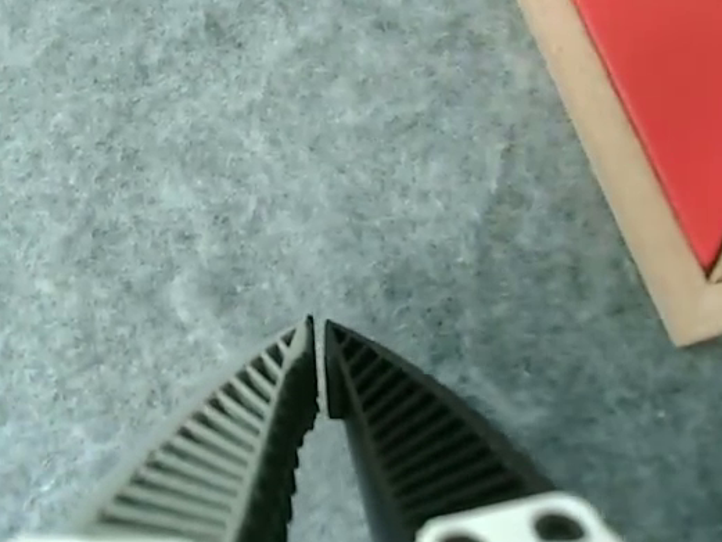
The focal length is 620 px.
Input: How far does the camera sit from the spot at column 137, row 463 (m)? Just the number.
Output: 0.091
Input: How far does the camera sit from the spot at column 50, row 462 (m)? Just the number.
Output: 0.174
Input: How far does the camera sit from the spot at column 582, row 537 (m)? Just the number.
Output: 0.073
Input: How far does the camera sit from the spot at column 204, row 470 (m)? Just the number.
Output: 0.090
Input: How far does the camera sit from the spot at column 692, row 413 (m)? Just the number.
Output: 0.136
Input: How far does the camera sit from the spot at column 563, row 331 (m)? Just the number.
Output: 0.147
